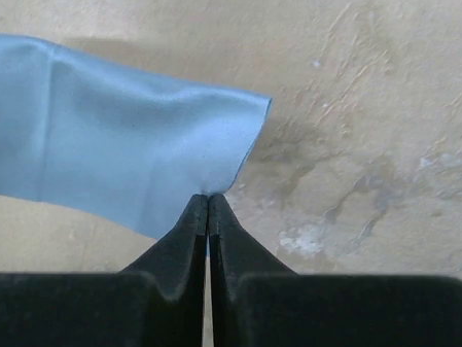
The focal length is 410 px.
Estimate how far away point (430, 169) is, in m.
0.192
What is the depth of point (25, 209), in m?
0.235
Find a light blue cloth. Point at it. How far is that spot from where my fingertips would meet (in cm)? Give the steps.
Where the fingertips would meet: pixel (208, 204), depth ≈ 15.0 cm
Light blue cloth: pixel (66, 127), depth ≈ 15.7 cm
Ahead = object depth - fingertip depth = 15.7 - 15.0 = 0.7 cm
Right of the fingertips ≈ -5.5 cm
Down from the fingertips ≈ -2.9 cm
Distance = sqrt(ahead^2 + right^2 + down^2) = sqrt(0.7^2 + (-5.5)^2 + (-2.9)^2) = 6.3 cm
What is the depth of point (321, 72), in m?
0.189
